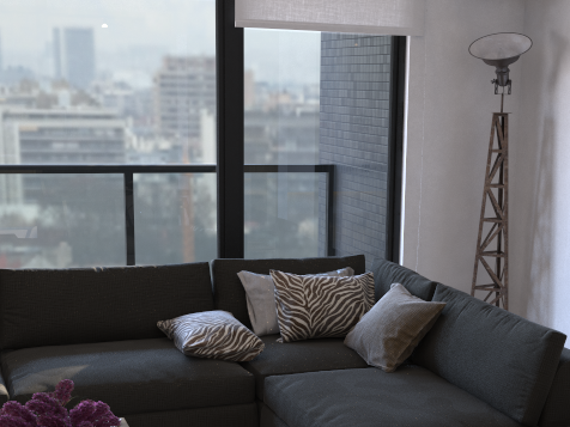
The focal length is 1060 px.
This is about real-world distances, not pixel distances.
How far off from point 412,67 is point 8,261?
7.56 ft

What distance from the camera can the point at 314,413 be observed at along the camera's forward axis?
384cm

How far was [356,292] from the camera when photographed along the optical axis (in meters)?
4.90

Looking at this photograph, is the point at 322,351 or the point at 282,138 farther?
the point at 282,138

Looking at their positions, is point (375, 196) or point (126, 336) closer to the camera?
point (126, 336)

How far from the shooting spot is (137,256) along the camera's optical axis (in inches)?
217

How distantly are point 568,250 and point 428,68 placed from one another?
1.24 m

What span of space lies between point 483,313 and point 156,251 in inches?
79.4

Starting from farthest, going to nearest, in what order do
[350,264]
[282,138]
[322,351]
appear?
[282,138]
[350,264]
[322,351]

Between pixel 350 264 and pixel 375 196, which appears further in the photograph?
pixel 375 196

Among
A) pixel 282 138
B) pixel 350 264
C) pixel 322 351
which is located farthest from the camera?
pixel 282 138

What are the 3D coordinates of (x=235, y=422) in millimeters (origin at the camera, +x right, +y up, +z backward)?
(-207, -864, -4363)

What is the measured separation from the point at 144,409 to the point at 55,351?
607 millimetres

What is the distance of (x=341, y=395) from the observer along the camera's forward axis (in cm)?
396

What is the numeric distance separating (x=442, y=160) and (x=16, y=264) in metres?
2.31

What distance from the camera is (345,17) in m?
5.60

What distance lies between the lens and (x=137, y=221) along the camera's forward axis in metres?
5.48

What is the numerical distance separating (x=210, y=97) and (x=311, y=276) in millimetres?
1182

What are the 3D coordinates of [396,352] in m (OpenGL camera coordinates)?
(0.46, -0.57, -4.36)

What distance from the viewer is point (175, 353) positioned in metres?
4.58

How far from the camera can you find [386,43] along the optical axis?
5783 millimetres

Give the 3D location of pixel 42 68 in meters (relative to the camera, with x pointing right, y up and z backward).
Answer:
(-1.14, 0.68, -5.27)

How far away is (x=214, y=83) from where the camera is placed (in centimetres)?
552
